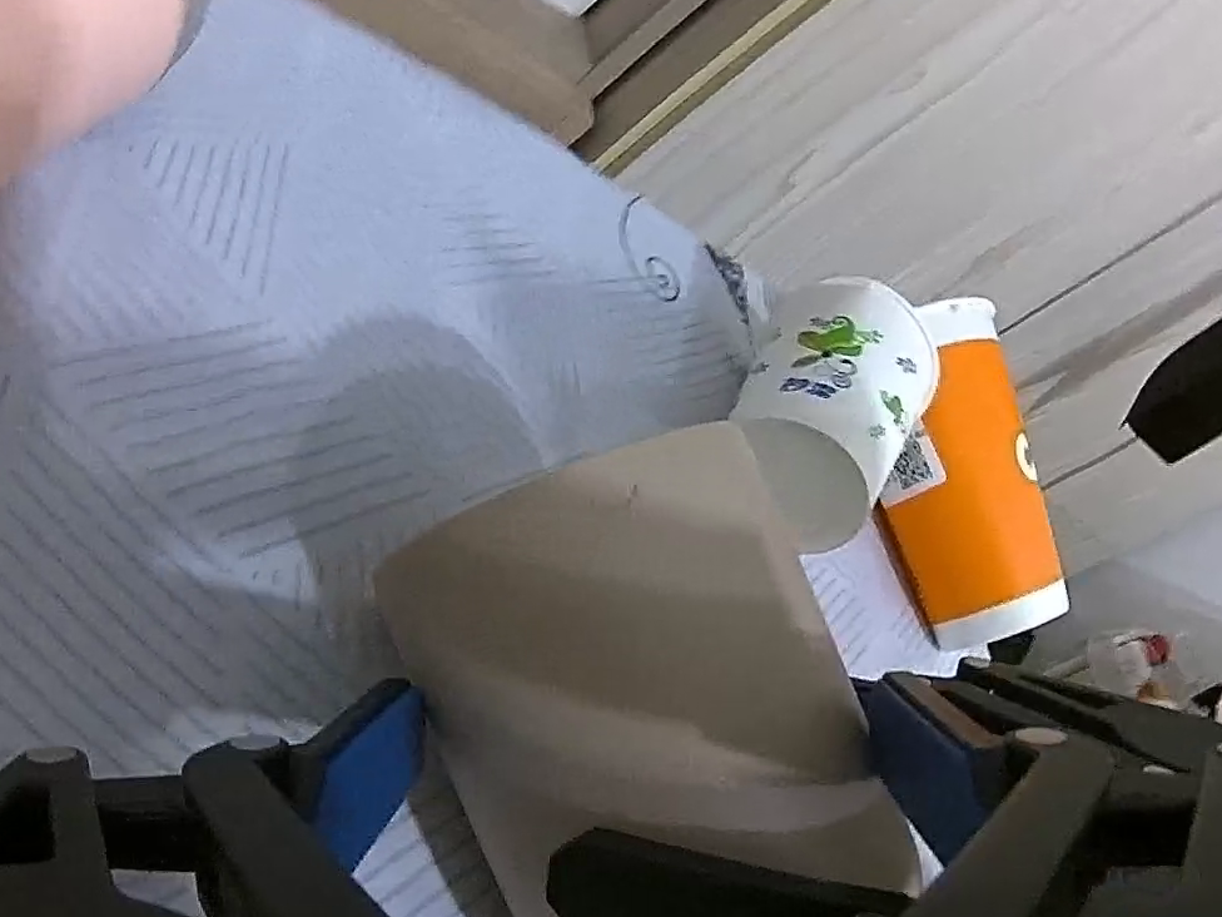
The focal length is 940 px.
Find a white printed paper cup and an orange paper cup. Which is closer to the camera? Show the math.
White printed paper cup: at (847, 372), depth ≈ 29.2 cm
Orange paper cup: at (964, 502), depth ≈ 36.1 cm
Compare the depths: 29.2 < 36.1
Closer to the camera: white printed paper cup
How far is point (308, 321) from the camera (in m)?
0.21
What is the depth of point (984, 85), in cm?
56.8
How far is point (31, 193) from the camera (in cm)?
16.0
